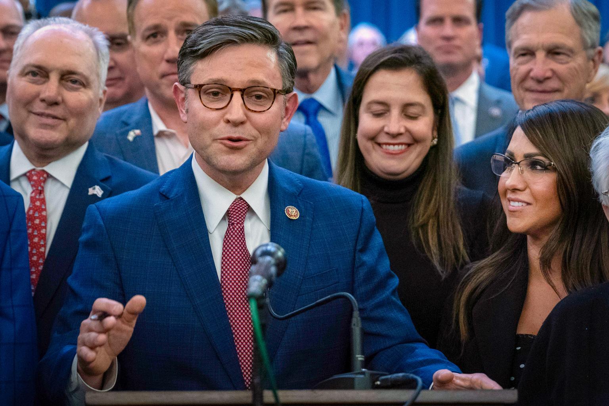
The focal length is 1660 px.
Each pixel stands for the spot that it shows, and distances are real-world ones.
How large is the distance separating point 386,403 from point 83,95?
3387 millimetres

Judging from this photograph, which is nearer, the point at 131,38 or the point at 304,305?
the point at 304,305

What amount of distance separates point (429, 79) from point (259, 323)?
3.79 metres

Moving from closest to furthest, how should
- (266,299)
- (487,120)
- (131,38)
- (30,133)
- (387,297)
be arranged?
(266,299), (387,297), (30,133), (131,38), (487,120)

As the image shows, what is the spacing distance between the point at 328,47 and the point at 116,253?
166 inches

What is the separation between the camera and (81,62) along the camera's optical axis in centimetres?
687

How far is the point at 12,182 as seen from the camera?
6.66 metres

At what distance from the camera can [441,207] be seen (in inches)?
273

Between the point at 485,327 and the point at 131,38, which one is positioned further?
the point at 131,38

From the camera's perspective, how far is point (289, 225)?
17.7 feet

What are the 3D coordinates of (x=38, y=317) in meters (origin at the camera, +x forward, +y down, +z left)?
(6.09, 0.42, 0.98)

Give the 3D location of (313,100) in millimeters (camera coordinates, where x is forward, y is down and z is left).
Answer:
(8961, -552, -48)

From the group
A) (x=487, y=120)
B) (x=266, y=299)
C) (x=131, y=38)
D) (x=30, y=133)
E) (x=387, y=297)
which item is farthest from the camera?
(x=487, y=120)

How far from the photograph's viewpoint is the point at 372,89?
7.15 meters

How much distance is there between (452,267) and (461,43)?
3.80 metres

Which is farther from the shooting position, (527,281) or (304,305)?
(527,281)

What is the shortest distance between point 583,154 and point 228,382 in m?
1.88

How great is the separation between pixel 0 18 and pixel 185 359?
4674 mm

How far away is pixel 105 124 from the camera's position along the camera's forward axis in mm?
7766

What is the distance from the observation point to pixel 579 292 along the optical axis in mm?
5223

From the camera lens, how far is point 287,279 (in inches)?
205

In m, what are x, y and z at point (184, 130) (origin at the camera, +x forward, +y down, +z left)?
(7.91, -0.35, 0.57)

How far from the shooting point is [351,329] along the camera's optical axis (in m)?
4.30
